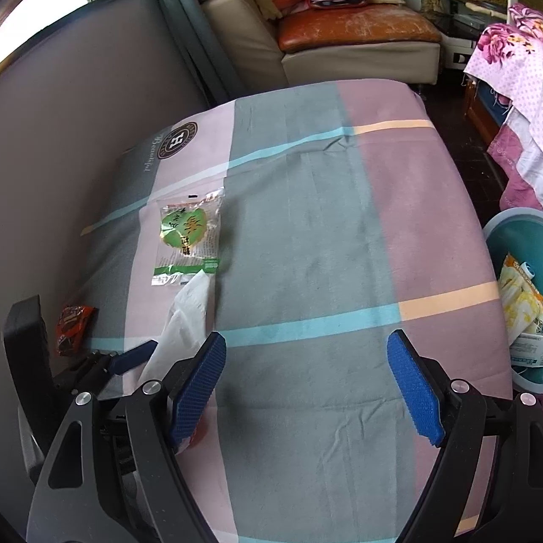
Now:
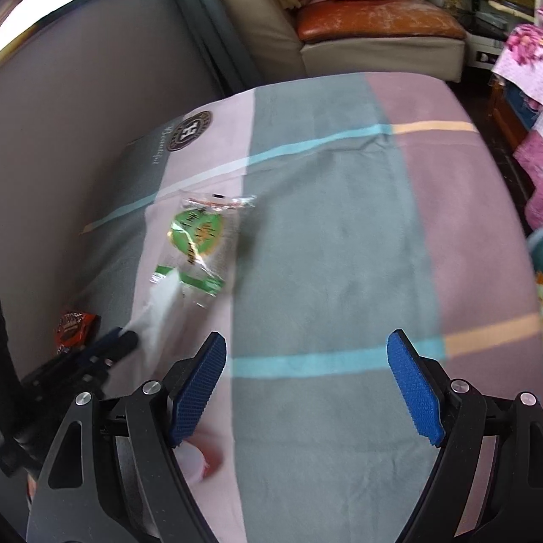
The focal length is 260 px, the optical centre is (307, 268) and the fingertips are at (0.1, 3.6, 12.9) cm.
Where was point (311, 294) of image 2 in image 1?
[282, 272]
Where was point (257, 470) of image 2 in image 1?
[238, 433]
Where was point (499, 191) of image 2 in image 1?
[451, 178]
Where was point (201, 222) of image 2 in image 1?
[188, 217]
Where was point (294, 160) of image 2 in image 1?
[268, 162]
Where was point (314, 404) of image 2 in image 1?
[286, 368]
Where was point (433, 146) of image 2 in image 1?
[390, 143]
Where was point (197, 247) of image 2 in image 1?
[188, 238]
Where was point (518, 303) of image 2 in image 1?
[470, 273]
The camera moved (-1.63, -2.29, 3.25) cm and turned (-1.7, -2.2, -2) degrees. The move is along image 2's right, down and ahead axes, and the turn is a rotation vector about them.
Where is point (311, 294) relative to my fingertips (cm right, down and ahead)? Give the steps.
In image 1: (282, 272)
Lens distortion: small
With the camera's turn undone = (282, 272) rotated by (1.7, 2.2, 2) degrees = (292, 264)
Parallax in y = 264 − 294 = -30 px
Pixels from centre = 264 − 268 = -4 px
Depth = (focal length × move down − pixels from centre × move ahead) ÷ parallax = (260 × (-2.29) − (-4) × 3.25) ÷ (-30) = (-595.4 − (-13)) ÷ (-30) = -582.4 ÷ (-30) = 19.4 cm
Right of the camera = (x − centre x) × depth ÷ focal length = (311 − 307) × 19.4 ÷ 260 = 0.3 cm
Down from the camera = (y − centre y) × depth ÷ focal length = (294 − 268) × 19.4 ÷ 260 = 1.9 cm
From the fingertips = (right, down, depth) − fingertips = (0.3, 1.9, 19.4) − (0.1, 3.6, 12.9) = (0.2, -1.7, 6.5) cm
Between the fingers? no
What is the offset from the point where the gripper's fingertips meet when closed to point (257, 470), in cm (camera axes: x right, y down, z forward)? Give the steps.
In image 1: (238, 433)
Lens distortion: too large to triangulate
Estimated depth ≈ 15.1 cm
Right of the camera ≈ -3.8 cm
Down from the camera ≈ 15.3 cm
From the fingertips = (right, down, depth) − fingertips = (-3.8, 15.3, 15.1) − (0.1, 3.6, 12.9) = (-3.9, 11.7, 2.2) cm
Between the fingers? no
